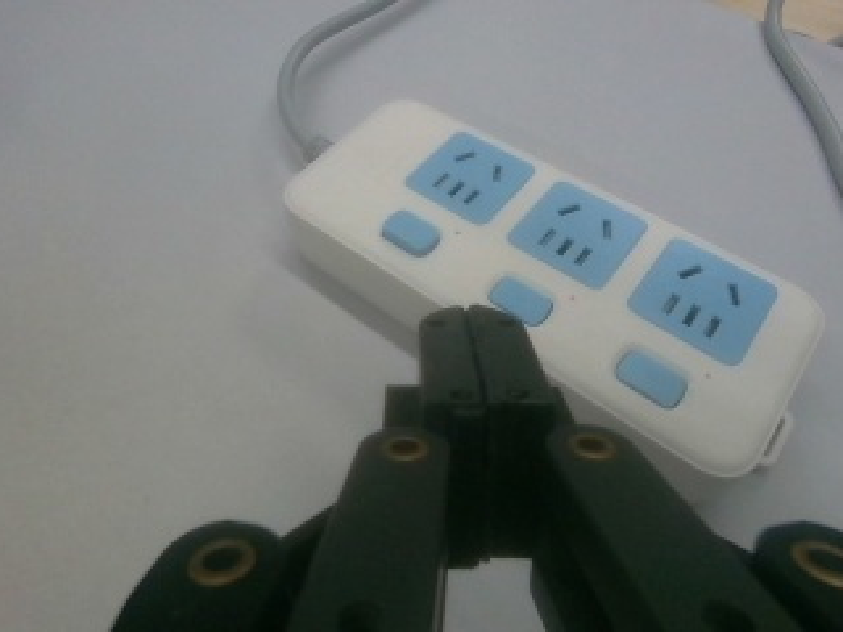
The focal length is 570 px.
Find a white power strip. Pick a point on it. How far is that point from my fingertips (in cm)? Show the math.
Where the fingertips would meet: at (460, 349), depth ≈ 11.2 cm
White power strip: at (446, 222), depth ≈ 18.8 cm
Ahead = object depth - fingertip depth = 18.8 - 11.2 = 7.6 cm
Right of the fingertips ≈ 0.1 cm
Down from the fingertips ≈ -3.7 cm
Total distance = √(ahead² + right² + down²) = √(7.6² + 0.1² + (-3.7)²) = 8.5 cm
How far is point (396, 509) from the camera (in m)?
0.061
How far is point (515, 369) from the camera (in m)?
0.090
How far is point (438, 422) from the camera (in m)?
0.082
